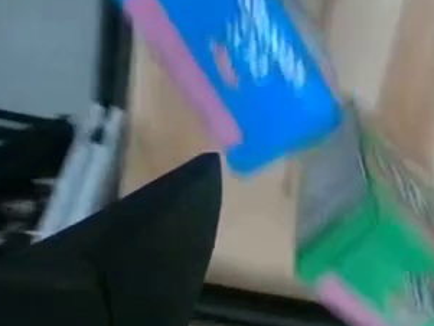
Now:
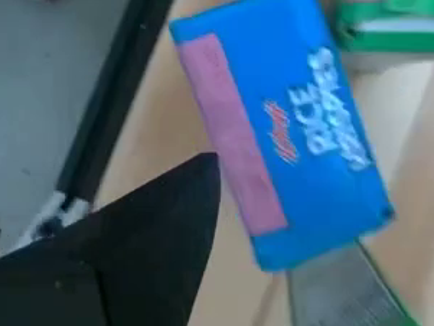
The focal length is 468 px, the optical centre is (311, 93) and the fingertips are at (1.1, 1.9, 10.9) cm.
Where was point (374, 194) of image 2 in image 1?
[317, 101]
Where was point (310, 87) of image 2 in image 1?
[242, 15]
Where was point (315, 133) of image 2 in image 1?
[253, 57]
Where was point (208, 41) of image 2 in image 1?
out of view
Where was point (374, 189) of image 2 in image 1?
[317, 97]
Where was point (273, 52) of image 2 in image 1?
out of view
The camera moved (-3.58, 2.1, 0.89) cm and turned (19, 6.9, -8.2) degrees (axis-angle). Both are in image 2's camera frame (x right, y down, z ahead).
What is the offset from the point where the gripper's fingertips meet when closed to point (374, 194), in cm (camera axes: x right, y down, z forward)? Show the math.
Match in image 1: (317, 101)
Lens distortion: small
Without the rotation = (317, 101) rotated by (-19, -6.9, 8.2) degrees = (246, 260)
Disparity in x = 246 - 374 = -128 px
Pixels from centre = 246 - 311 = -65 px
Depth = (focal length * move right - pixels from centre * move ahead) / disparity = (468 * (-3.58) - (-65) * 0.89) / (-128) = (-1675.44 - (-57.85)) / (-128) = -1617.59 / (-128) = 12.6 cm
Right of the camera = (x - centre x) * depth / focal length = (374 - 311) * 12.6 / 468 = 1.7 cm
Down from the camera = (y - centre y) * depth / focal length = (194 - 93) * 12.6 / 468 = 2.7 cm
From the fingertips = (right, down, depth) - fingertips = (1.7, 2.7, 12.6) - (1.1, 1.9, 10.9) = (0.6, 0.8, 1.7) cm
Is that point where the fingertips would close? maybe
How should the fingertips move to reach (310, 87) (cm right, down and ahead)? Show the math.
Match in image 1: (242, 15)
Lens distortion: small
Without the rotation = (242, 15) rotated by (-19, -6.9, 8.2) degrees = (184, 158)
Disparity in x = 184 - 310 = -126 px
Pixels from centre = 184 - 311 = -127 px
Depth = (focal length * move right - pixels from centre * move ahead) / disparity = (468 * (-3.58) - (-127) * 0.89) / (-126) = (-1675.44 - (-113.03)) / (-126) = -1562.41 / (-126) = 12.4 cm
Right of the camera = (x - centre x) * depth / focal length = (310 - 311) * 12.4 / 468 = 0.0 cm
Down from the camera = (y - centre y) * depth / focal length = (87 - 93) * 12.4 / 468 = -0.2 cm
From the fingertips = (right, down, depth) - fingertips = (0.0, -0.2, 12.4) - (1.1, 1.9, 10.9) = (-1.1, -2.1, 1.5) cm
Is that point where the fingertips would close? no
